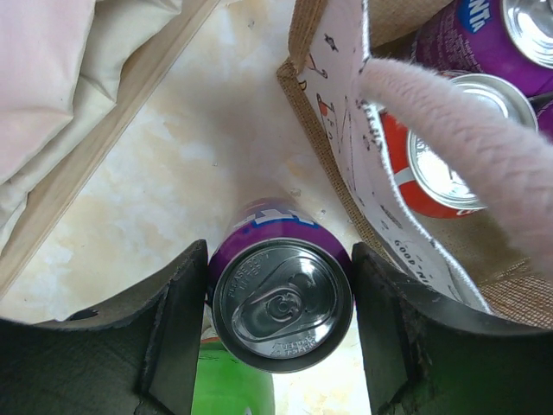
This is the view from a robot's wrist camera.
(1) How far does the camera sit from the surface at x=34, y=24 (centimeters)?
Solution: 14.1
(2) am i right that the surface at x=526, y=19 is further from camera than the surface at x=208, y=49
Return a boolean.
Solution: false
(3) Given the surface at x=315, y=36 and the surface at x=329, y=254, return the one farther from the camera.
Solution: surface at x=315, y=36
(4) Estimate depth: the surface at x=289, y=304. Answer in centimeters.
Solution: 12.4
